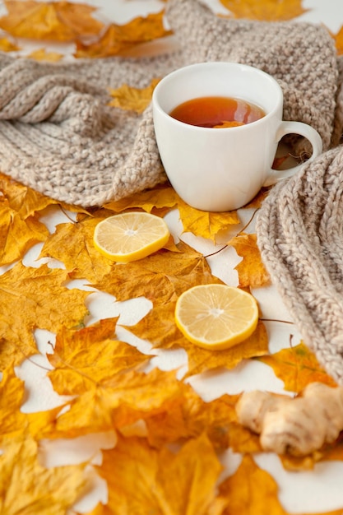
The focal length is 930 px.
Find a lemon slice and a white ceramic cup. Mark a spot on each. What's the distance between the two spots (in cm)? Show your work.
Lemon slice: pixel (216, 316), depth ≈ 57.6 cm
White ceramic cup: pixel (223, 149), depth ≈ 61.6 cm
Difference in the image plane ≈ 10.8 cm
Depth difference = 61.6 − 57.6 = 4.0 cm
Straight-line distance = √(difference in the image plane² + depth difference²) = √(10.8² + 4.0²) = 11.5 cm
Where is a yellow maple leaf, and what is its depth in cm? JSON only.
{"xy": [196, 354], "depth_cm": 56.6}
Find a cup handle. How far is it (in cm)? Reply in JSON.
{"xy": [303, 132], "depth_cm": 64.2}
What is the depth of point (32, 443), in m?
0.529
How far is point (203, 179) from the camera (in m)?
0.635
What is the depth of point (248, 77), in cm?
66.2
